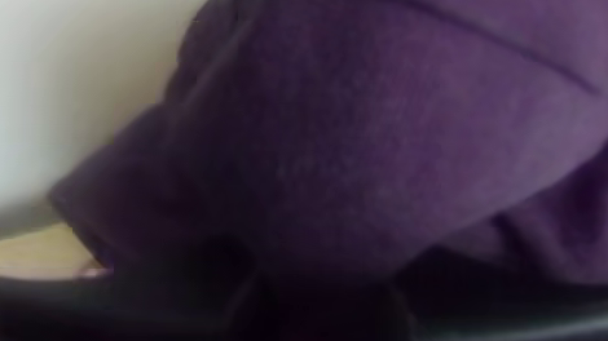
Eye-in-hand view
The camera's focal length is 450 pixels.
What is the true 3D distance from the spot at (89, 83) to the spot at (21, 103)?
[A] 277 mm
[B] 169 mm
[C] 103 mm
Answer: [C]
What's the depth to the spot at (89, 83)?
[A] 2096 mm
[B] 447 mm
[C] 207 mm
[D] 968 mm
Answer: [B]
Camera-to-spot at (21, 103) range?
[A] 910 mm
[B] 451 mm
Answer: [B]
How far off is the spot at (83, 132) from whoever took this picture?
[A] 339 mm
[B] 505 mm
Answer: [B]
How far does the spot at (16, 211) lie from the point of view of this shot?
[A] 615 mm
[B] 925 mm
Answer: [A]
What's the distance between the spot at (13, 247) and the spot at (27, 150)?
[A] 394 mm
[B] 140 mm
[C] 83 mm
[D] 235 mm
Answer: [B]
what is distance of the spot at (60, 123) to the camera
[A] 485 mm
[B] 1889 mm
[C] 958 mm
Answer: [A]
